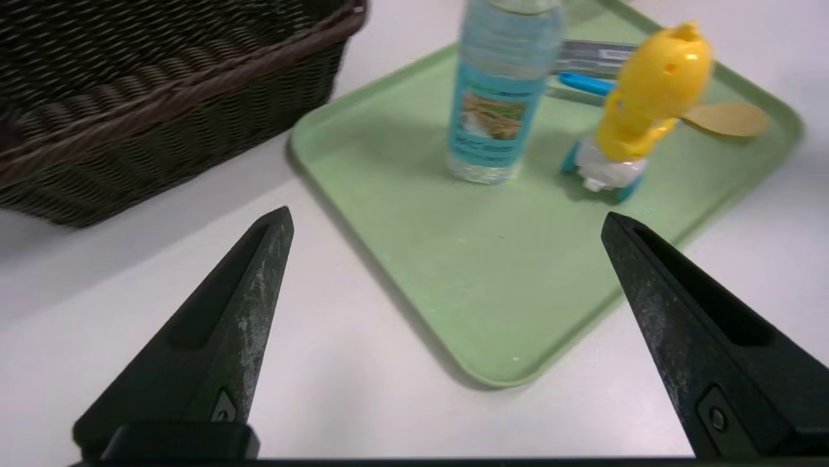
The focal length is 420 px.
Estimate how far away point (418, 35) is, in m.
0.425
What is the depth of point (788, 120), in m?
0.364
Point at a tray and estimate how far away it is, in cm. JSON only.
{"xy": [488, 251], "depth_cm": 30.2}
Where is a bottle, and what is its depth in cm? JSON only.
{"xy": [513, 28], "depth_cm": 22.1}
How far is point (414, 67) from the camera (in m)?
0.385
